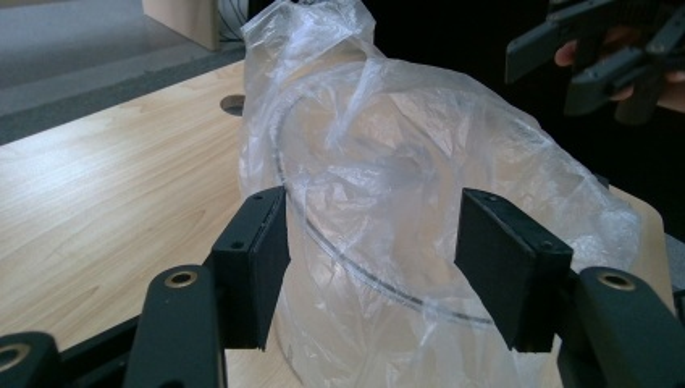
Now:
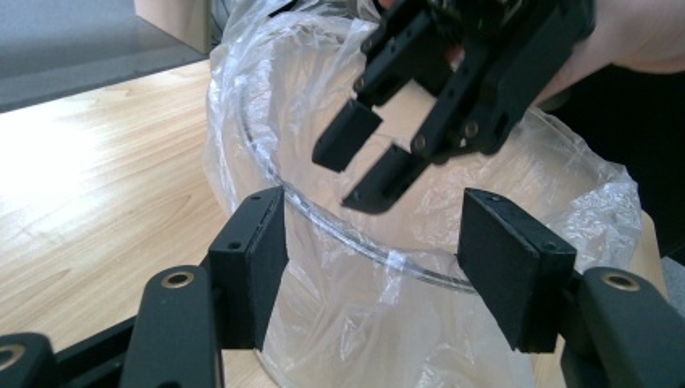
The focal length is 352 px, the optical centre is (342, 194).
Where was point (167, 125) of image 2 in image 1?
[180, 140]
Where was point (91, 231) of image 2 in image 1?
[115, 250]
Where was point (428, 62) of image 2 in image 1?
moved
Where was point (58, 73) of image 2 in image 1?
[73, 77]
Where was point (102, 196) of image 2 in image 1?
[123, 214]
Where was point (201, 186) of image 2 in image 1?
[214, 201]
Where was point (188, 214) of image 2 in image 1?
[203, 229]
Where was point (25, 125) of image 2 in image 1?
[49, 147]
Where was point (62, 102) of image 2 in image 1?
[81, 122]
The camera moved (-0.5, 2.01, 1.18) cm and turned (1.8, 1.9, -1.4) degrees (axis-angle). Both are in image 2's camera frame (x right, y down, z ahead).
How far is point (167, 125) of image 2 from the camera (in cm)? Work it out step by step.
In image 1: (180, 140)
Lens distortion: small
With the camera's turn undone = (180, 140) rotated by (-1.8, -1.9, 1.4) degrees = (168, 146)
Parallax in y = 146 − 125 = 21 px
Pixels from centre = 146 − 194 = -48 px
Depth = (focal length × move down − pixels from centre × move ahead) ÷ parallax = (352 × 2.01 − (-48) × 1.18) ÷ 21 = (707.52 − (-56.64)) ÷ 21 = 764.16 ÷ 21 = 36.4 cm
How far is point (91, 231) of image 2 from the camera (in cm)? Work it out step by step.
In image 1: (115, 250)
Lens distortion: small
With the camera's turn undone = (115, 250) rotated by (-1.8, -1.9, 1.4) degrees = (95, 257)
Parallax in y = 257 − 231 = 26 px
Pixels from centre = 257 − 194 = 63 px
Depth = (focal length × move down − pixels from centre × move ahead) ÷ parallax = (352 × 2.01 − 63 × 1.18) ÷ 26 = (707.52 − 74.34) ÷ 26 = 633.18 ÷ 26 = 24.4 cm
